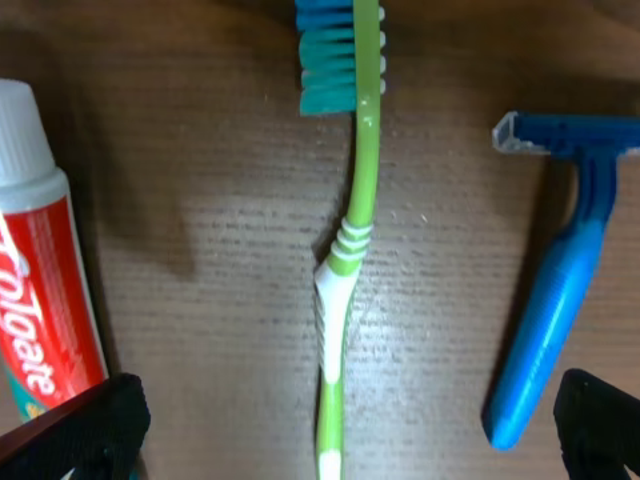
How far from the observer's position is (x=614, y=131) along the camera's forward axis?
0.09m

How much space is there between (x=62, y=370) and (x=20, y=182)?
0.164ft

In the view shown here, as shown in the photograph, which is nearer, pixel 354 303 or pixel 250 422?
pixel 354 303

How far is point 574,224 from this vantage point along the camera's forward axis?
0.329 feet

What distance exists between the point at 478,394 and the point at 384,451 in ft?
0.14

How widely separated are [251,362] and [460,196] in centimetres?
8.1

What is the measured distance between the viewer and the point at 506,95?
0.10 m

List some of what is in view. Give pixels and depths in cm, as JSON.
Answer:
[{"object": "Colgate toothpaste tube", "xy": [14, 254], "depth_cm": 9.3}, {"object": "blue razor", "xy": [562, 307], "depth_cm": 10.9}, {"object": "green toothbrush", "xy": [348, 254], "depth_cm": 10.9}]

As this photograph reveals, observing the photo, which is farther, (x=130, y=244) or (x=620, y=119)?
(x=130, y=244)

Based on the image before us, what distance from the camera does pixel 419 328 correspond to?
0.13 metres

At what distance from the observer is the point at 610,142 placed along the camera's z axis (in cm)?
9.5

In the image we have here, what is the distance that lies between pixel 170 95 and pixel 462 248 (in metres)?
0.08

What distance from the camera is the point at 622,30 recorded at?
0.10 m

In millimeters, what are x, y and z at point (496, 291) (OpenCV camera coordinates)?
(53, 15, 127)

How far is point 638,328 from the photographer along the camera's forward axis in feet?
0.44

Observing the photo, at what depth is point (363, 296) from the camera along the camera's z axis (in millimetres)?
127

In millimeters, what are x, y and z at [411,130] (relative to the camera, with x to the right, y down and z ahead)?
(22, -27, 105)
